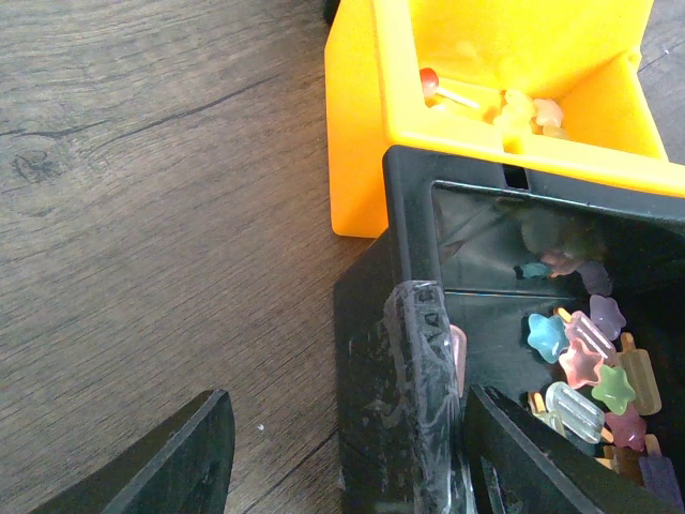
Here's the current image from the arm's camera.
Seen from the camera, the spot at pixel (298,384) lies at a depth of one hundred forty-eight millimetres.
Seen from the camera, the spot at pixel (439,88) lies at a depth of two hundred fifteen millimetres.
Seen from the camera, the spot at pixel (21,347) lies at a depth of one hundred twenty-five millimetres.
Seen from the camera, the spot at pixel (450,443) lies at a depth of seventy-nine millimetres.
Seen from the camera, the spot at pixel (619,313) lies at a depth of one hundred ninety-eight millimetres.
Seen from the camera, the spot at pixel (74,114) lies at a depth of one hundred fifty-six millimetres.
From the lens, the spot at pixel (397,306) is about eighty-seven millimetres away.
